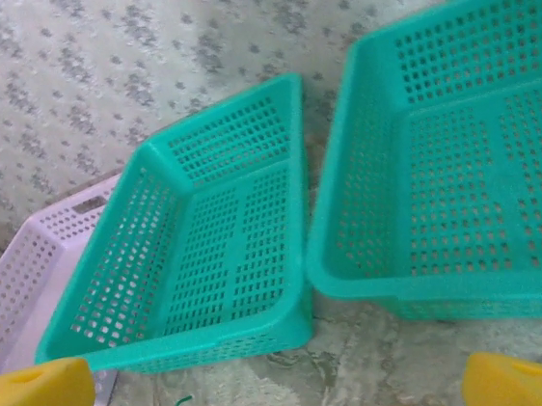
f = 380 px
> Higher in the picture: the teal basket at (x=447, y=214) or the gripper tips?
In the picture, the teal basket at (x=447, y=214) appears higher than the gripper tips.
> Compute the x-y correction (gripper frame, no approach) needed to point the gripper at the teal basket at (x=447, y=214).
You'd move 161 mm to the right and 62 mm down.
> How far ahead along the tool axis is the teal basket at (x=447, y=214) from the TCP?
Looks like 252 mm.
